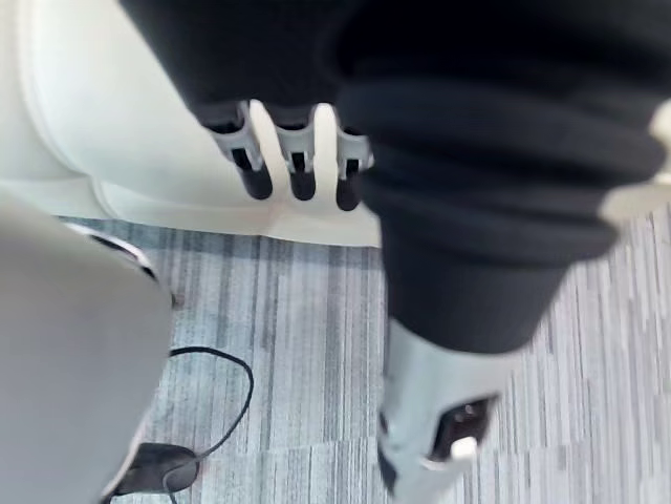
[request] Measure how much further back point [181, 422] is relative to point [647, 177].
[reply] 0.452 m
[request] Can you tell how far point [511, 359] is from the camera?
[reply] 0.080 m
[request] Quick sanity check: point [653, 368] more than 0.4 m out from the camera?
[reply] yes
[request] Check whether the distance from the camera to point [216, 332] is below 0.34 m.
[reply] no
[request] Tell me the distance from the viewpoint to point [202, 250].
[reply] 0.560 m
